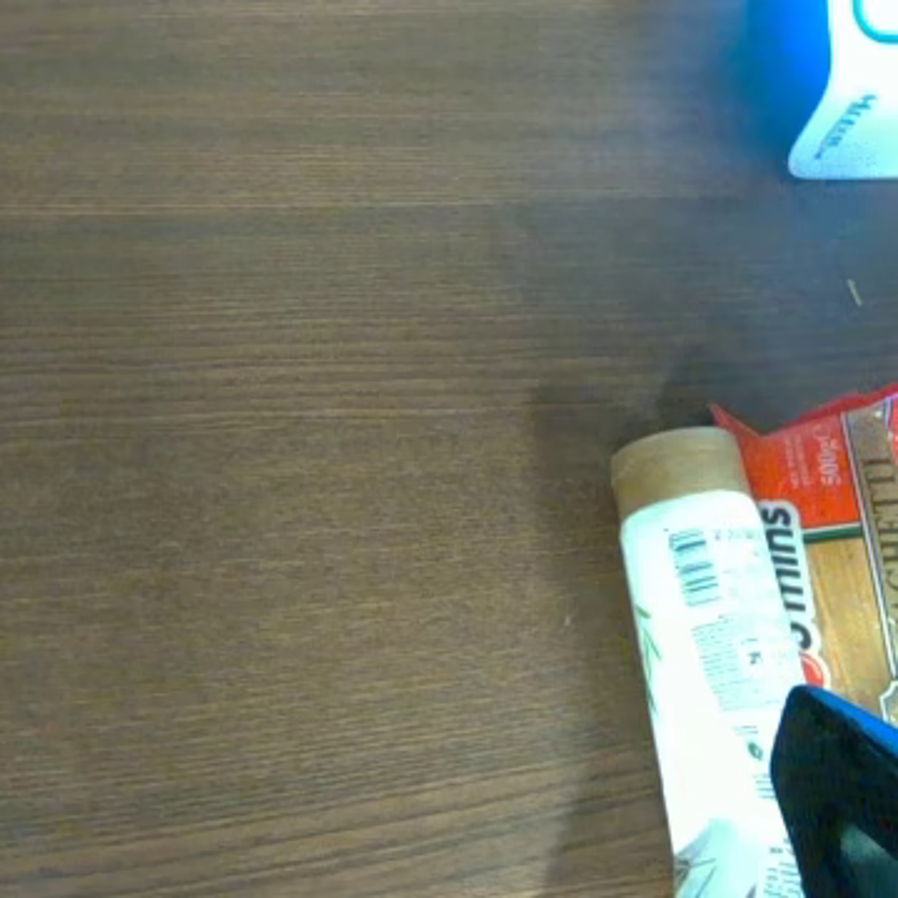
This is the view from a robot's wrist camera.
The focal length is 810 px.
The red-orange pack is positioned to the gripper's right.
